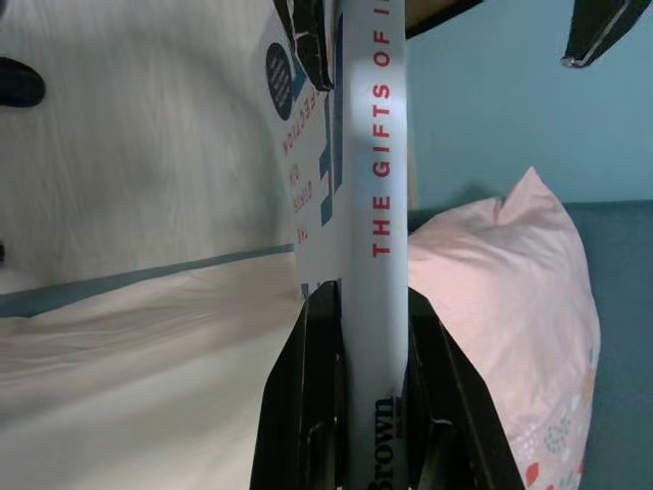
**Question:** For this image, is the camera closer to the pale grey book near column 372, row 204 or not, when compared with the spot at pixel column 81, row 196?
A: No B: Yes
**Answer:** B: Yes

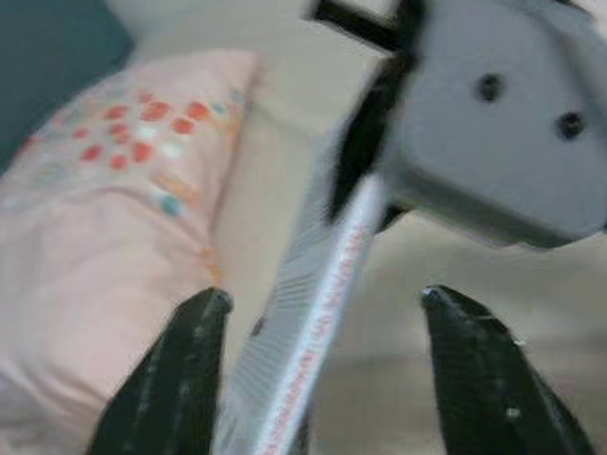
**Question:** For this image, is the camera closer to the spot at pixel column 195, row 65 or not, when compared with the book near column 304, row 342?
A: No B: Yes
**Answer:** A: No

